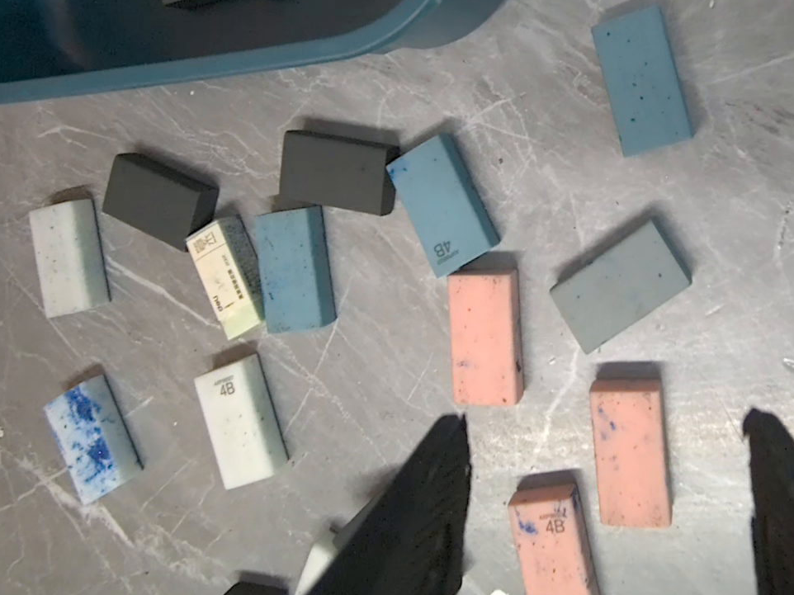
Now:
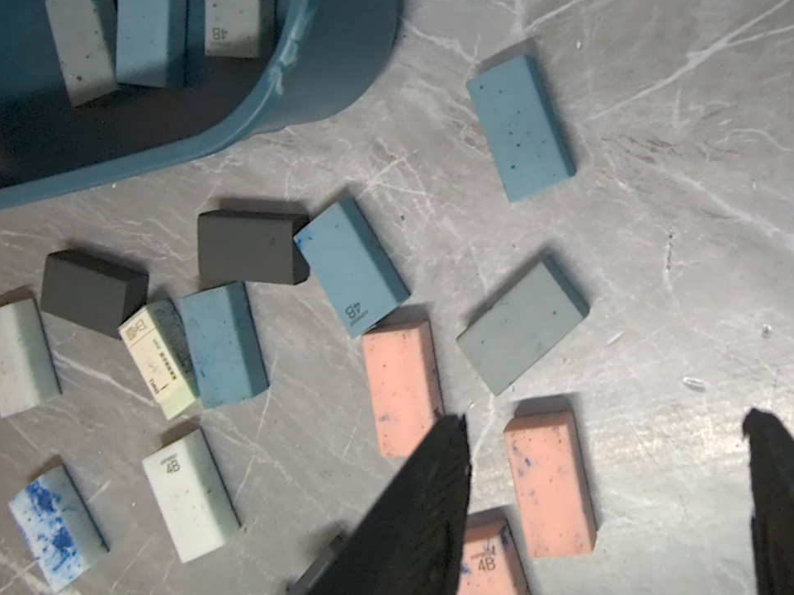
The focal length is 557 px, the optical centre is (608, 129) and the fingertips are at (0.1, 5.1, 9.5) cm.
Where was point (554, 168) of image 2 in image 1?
[677, 126]
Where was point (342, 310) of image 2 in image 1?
[430, 248]
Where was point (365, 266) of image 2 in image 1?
[460, 205]
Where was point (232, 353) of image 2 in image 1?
[305, 279]
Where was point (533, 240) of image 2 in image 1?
[639, 199]
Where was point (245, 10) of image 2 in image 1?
out of view
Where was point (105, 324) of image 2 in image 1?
[171, 234]
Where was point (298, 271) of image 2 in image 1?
[386, 203]
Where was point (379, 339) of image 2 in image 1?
[466, 282]
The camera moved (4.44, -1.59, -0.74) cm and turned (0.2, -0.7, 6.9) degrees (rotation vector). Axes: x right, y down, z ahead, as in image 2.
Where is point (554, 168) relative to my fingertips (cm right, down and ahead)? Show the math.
In image 1: (677, 126)
Lens distortion: small
Without the rotation = (677, 126) rotated by (-0.2, 0.7, -6.9) degrees = (683, 119)
Disparity in x = 683 - 554 = 129 px
Pixels from centre = 683 - 608 = 75 px
Depth = (focal length * move right - pixels from centre * move ahead) / disparity = (557 * 4.44 - 75 * (-0.74)) / 129 = (2473.08 - (-55.5)) / 129 = 2528.58 / 129 = 19.6 cm
Right of the camera = (x - centre x) * depth / focal length = (554 - 608) * 19.6 / 557 = -1.9 cm
Down from the camera = (y - centre y) * depth / focal length = (168 - 129) * 19.6 / 557 = 1.4 cm
Offset = (right, down, depth) - fingertips = (-1.9, 1.4, 19.6) - (0.1, 5.1, 9.5) = (-2.0, -3.7, 10.1) cm
Between the fingers? no
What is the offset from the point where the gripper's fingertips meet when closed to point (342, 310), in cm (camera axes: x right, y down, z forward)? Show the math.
In image 1: (430, 248)
Lens distortion: small
Without the rotation = (430, 248) rotated by (-0.2, 0.7, -6.9) degrees = (453, 270)
Disparity in x = 453 - 342 = 111 px
Pixels from centre = 453 - 608 = -155 px
Depth = (focal length * move right - pixels from centre * move ahead) / disparity = (557 * 4.44 - (-155) * (-0.74)) / 111 = (2473.08 - 114.7) / 111 = 2358.38 / 111 = 21.2 cm
Right of the camera ≈ -10.2 cm
Down from the camera ≈ 6.5 cm
Offset = (right, down, depth) - fingertips = (-10.2, 6.5, 21.2) - (0.1, 5.1, 9.5) = (-10.3, 1.4, 11.7) cm
Between the fingers? no
